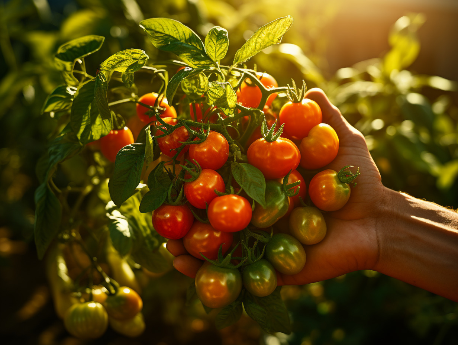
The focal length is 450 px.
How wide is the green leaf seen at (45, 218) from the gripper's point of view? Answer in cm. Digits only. 1.8
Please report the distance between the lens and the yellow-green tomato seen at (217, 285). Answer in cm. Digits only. 28.8
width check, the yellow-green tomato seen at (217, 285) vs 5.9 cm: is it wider no
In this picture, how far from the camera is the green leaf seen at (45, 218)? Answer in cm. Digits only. 31.6
